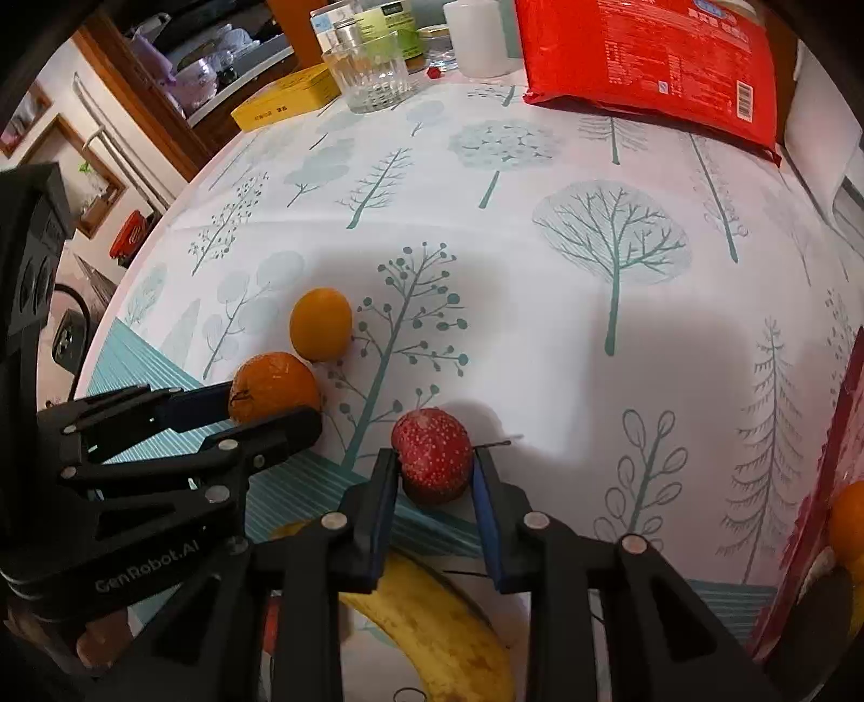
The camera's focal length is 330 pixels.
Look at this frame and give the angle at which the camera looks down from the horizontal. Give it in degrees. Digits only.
63

